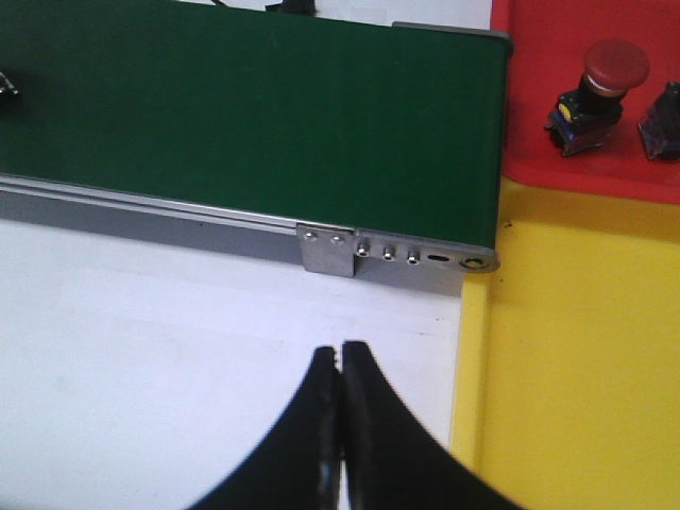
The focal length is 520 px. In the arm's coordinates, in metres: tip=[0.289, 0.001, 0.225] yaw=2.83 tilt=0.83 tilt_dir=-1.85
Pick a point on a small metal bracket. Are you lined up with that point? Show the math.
Small metal bracket: at (326, 247)
Where the gripper would land if lowered vertically: (364, 462)
Error right in the picture ~ -0.017 m
Error up in the picture ~ 0.112 m
Picture right, in the arm's axes = (cos(yaw), sin(yaw)) = (cos(2.83), sin(2.83)) = (-0.952, 0.307)
Picture up, in the arm's axes = (-sin(yaw), cos(yaw)) = (-0.307, -0.952)
Move = error right * picture right + error up * picture up = -0.017 * (-0.952, 0.307) + 0.112 * (-0.307, -0.952) = (-0.018, -0.112) m
Target = tip + move = (0.289, 0.001) + (-0.018, -0.112) = (0.271, -0.111) m
Distance to move = sqrt((-0.018)**2 + (-0.112)**2) = 0.113 m
Lined up (within 0.02 m)? 0.113 >= 0.02, so no
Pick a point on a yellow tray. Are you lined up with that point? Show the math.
Yellow tray: at (567, 414)
Where the gripper would land if lowered vertically: (364, 462)
Error right in the picture ~ 0.119 m
Error up in the picture ~ 0.024 m
Picture right, in the arm's axes = (cos(yaw), sin(yaw)) = (cos(2.83), sin(2.83)) = (-0.952, 0.307)
Picture up, in the arm's axes = (-sin(yaw), cos(yaw)) = (-0.307, -0.952)
Move = error right * picture right + error up * picture up = 0.119 * (-0.952, 0.307) + 0.024 * (-0.307, -0.952) = (-0.121, 0.014) m
Target = tip + move = (0.289, 0.001) + (-0.121, 0.014) = (0.168, 0.015) m
Distance to move = sqrt((-0.121)**2 + 0.014**2) = 0.122 m
Lined up (within 0.02 m)? 0.122 >= 0.02, so no
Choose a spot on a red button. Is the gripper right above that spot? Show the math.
Red button: at (617, 64)
Where the gripper would land if lowered vertically: (364, 462)
Error right in the picture ~ 0.158 m
Error up in the picture ~ 0.210 m
Picture right, in the arm's axes = (cos(yaw), sin(yaw)) = (cos(2.83), sin(2.83)) = (-0.952, 0.307)
Picture up, in the arm's axes = (-sin(yaw), cos(yaw)) = (-0.307, -0.952)
Move = error right * picture right + error up * picture up = 0.158 * (-0.952, 0.307) + 0.210 * (-0.307, -0.952) = (-0.215, -0.151) m
Target = tip + move = (0.289, 0.001) + (-0.215, -0.151) = (0.074, -0.150) m
Distance to move = sqrt((-0.215)**2 + (-0.151)**2) = 0.263 m
Lined up (within 0.02 m)? 0.263 >= 0.02, so no
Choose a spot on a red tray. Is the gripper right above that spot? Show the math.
Red tray: at (554, 32)
Where the gripper would land if lowered vertically: (364, 462)
Error right in the picture ~ 0.165 m
Error up in the picture ~ 0.318 m
Picture right, in the arm's axes = (cos(yaw), sin(yaw)) = (cos(2.83), sin(2.83)) = (-0.952, 0.307)
Picture up, in the arm's axes = (-sin(yaw), cos(yaw)) = (-0.307, -0.952)
Move = error right * picture right + error up * picture up = 0.165 * (-0.952, 0.307) + 0.318 * (-0.307, -0.952) = (-0.255, -0.252) m
Target = tip + move = (0.289, 0.001) + (-0.255, -0.252) = (0.034, -0.251) m
Distance to move = sqrt((-0.255)**2 + (-0.252)**2) = 0.359 m
Lined up (within 0.02 m)? 0.359 >= 0.02, so no
